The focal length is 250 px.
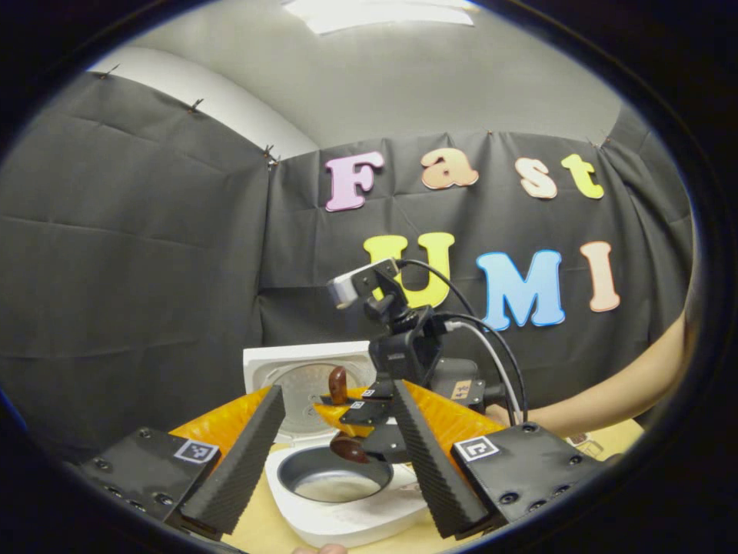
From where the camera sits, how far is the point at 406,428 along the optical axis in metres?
0.11

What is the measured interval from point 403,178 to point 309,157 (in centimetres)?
60.7

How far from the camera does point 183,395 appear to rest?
0.64 m

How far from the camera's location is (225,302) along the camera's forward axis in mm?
925

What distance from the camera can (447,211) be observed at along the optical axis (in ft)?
3.22

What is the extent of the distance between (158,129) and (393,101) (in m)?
2.47

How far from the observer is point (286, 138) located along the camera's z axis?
2324 mm

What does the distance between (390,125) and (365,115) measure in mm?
338

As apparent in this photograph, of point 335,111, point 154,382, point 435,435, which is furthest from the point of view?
point 335,111

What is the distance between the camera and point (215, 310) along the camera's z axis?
873mm

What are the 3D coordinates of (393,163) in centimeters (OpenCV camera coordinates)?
(13.9, -64.0, 110.7)

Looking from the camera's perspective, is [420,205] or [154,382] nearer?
[154,382]

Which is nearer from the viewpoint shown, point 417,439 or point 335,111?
point 417,439

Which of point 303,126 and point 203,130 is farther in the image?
point 303,126

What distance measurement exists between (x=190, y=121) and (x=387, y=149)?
1027 millimetres

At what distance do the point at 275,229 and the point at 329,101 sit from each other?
2.20 metres

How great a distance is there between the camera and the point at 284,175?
49.71 inches

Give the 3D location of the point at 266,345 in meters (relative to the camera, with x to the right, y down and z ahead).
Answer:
(-0.481, 0.373, 1.055)

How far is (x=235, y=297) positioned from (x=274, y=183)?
784mm

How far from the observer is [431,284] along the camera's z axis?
930 millimetres

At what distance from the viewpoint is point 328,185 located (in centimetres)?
117.5

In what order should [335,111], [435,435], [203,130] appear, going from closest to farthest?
[435,435] → [203,130] → [335,111]

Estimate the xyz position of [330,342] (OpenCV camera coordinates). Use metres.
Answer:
(-0.159, 0.314, 0.998)
